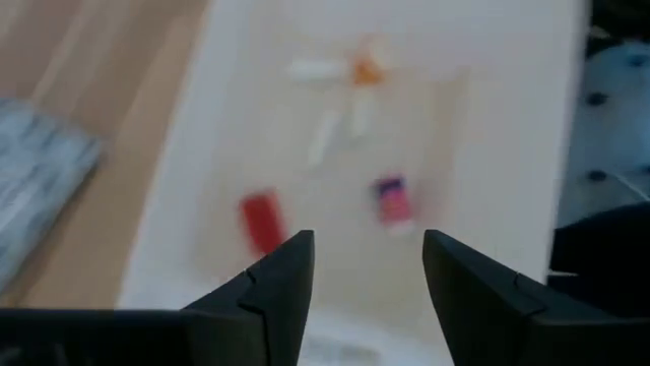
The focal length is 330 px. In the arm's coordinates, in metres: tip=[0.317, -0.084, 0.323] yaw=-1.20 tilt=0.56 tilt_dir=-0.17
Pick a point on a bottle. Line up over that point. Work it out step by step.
Bottle: at (262, 218)
Spot straight below the gripper: (259, 233)
Offset right in the picture: about 0.003 m
Offset up in the picture: about 0.019 m
Picture right, in the arm's axes = (cos(yaw), sin(yaw)) = (cos(-1.20), sin(-1.20)) = (0.362, -0.932)
Picture up, in the arm's axes = (-sin(yaw), cos(yaw)) = (0.932, 0.362)
Move = offset right * picture right + offset up * picture up = 0.003 * (0.362, -0.932) + 0.019 * (0.932, 0.362) = (0.019, 0.004) m
Goal = tip + move = (0.317, -0.084) + (0.019, 0.004) = (0.336, -0.080) m
Length of the move = sqrt(0.019^2 + 0.004^2) = 0.019 m
Lined up before moving (within 0.02 m)? 0.019 < 0.02, so yes
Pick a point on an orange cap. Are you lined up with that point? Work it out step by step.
Orange cap: at (366, 71)
Spot straight below the gripper: (259, 233)
Offset right in the picture: about 0.157 m
Offset up in the picture: about 0.243 m
Picture right, in the arm's axes = (cos(yaw), sin(yaw)) = (cos(-1.20), sin(-1.20)) = (0.362, -0.932)
Picture up, in the arm's axes = (-sin(yaw), cos(yaw)) = (0.932, 0.362)
Move = offset right * picture right + offset up * picture up = 0.157 * (0.362, -0.932) + 0.243 * (0.932, 0.362) = (0.283, -0.058) m
Goal = tip + move = (0.317, -0.084) + (0.283, -0.058) = (0.600, -0.142) m
Length of the move = sqrt(0.283^2 + (-0.058)^2) = 0.289 m
Lined up (within 0.02 m)? 0.289 >= 0.02, so no
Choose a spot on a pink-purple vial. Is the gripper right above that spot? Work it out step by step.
Pink-purple vial: at (391, 198)
Spot straight below the gripper: (259, 233)
Offset right in the picture: about 0.190 m
Offset up in the picture: about 0.048 m
Picture right, in the arm's axes = (cos(yaw), sin(yaw)) = (cos(-1.20), sin(-1.20)) = (0.362, -0.932)
Picture up, in the arm's axes = (-sin(yaw), cos(yaw)) = (0.932, 0.362)
Move = offset right * picture right + offset up * picture up = 0.190 * (0.362, -0.932) + 0.048 * (0.932, 0.362) = (0.114, -0.160) m
Goal = tip + move = (0.317, -0.084) + (0.114, -0.160) = (0.431, -0.244) m
Length of the move = sqrt(0.114^2 + (-0.160)^2) = 0.196 m
Lined up (within 0.02 m)? 0.196 >= 0.02, so no
